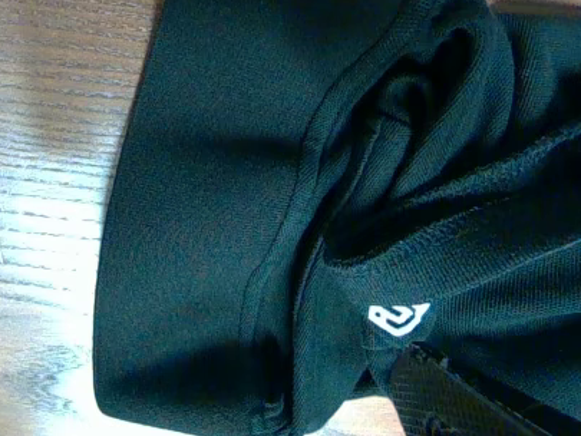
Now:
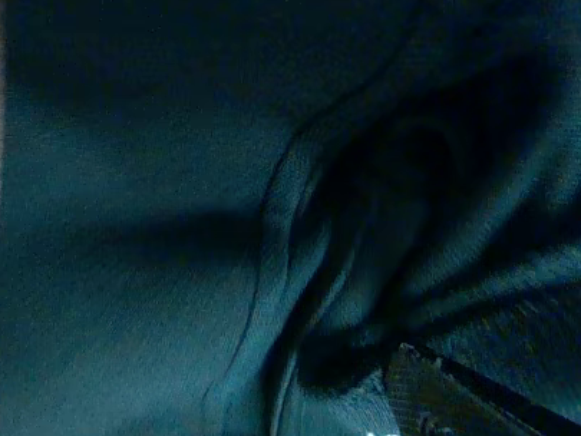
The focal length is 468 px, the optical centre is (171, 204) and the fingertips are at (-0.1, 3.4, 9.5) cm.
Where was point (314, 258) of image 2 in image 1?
[337, 171]
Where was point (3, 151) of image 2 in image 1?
[140, 81]
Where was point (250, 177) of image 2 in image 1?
[298, 115]
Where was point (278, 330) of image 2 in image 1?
[308, 220]
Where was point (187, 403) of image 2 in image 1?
[234, 285]
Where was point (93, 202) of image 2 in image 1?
[188, 123]
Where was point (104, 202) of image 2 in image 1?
[194, 124]
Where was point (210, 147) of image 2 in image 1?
[274, 91]
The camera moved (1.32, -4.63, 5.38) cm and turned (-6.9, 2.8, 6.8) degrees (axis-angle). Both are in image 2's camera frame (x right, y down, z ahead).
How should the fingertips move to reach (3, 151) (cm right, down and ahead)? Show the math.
Match in image 1: (140, 81)
Lens distortion: small
With the camera's turn undone = (140, 81) rotated by (6.9, -2.8, -6.8) degrees = (97, 24)
Shift in y = 24 − 151 = -127 px
Pixels from centre = 24 − 204 = -180 px
Depth = (focal length × move down − pixels from centre × move ahead) ÷ shift = (468 × (-4.63) − (-180) × 5.38) ÷ (-127) = (-2166.84 − (-968.4)) ÷ (-127) = -1198.44 ÷ (-127) = 9.4 cm
Right of the camera = (x − centre x) × depth ÷ focal length = (3 − 171) × 9.4 ÷ 468 = -3.4 cm
Down from the camera = (y − centre y) × depth ÷ focal length = (151 − 204) × 9.4 ÷ 468 = -1.1 cm
Offset = (right, down, depth) − fingertips = (-3.4, -1.1, 9.4) − (-0.1, 3.4, 9.5) = (-3.3, -4.5, -0.1) cm
Would the fingertips close on that exact spot? no
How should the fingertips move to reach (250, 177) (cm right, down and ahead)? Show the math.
Match in image 1: (298, 115)
Lens distortion: small
With the camera's turn undone = (298, 115) rotated by (6.9, -2.8, -6.8) degrees = (262, 43)
Shift in y = 43 − 177 = -134 px
Pixels from centre = 43 − 204 = -161 px
Depth = (focal length × move down − pixels from centre × move ahead) ÷ shift = (468 × (-4.63) − (-161) × 5.38) ÷ (-134) = (-2166.84 − (-866.18)) ÷ (-134) = -1300.66 ÷ (-134) = 9.7 cm
Right of the camera = (x − centre x) × depth ÷ focal length = (250 − 171) × 9.7 ÷ 468 = 1.6 cm
Down from the camera = (y − centre y) × depth ÷ focal length = (177 − 204) × 9.7 ÷ 468 = -0.6 cm
Offset = (right, down, depth) − fingertips = (1.6, -0.6, 9.7) − (-0.1, 3.4, 9.5) = (1.7, -4.0, 0.2) cm
Would the fingertips close on that exact spot? no
